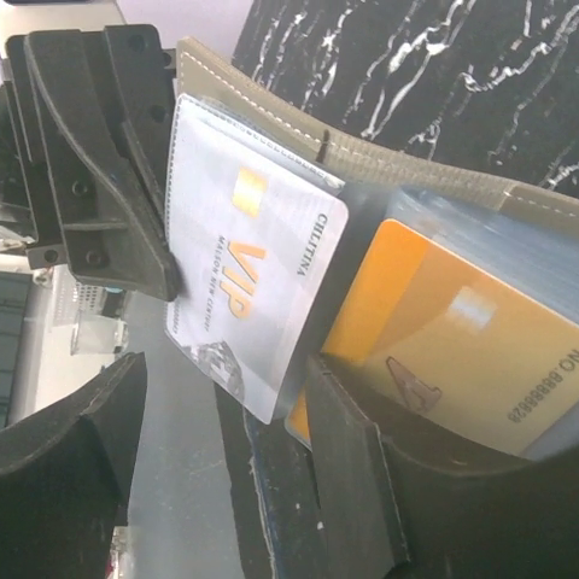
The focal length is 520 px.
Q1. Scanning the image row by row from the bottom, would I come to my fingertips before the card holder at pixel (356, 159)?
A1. Yes.

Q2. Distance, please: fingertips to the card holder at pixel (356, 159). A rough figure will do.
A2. I estimate 7 centimeters.

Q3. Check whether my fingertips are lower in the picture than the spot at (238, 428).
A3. No.

